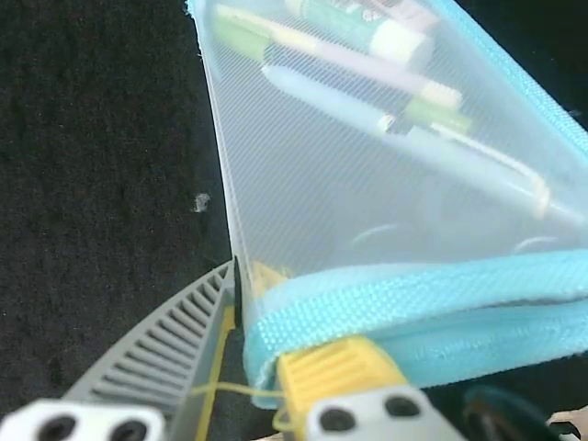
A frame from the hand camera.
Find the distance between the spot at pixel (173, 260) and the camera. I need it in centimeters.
27.2
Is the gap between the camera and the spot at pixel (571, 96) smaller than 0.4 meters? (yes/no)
yes
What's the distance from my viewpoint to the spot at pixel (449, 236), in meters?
0.157
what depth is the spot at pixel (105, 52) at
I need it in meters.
0.272
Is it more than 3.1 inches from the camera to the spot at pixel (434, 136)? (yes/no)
yes
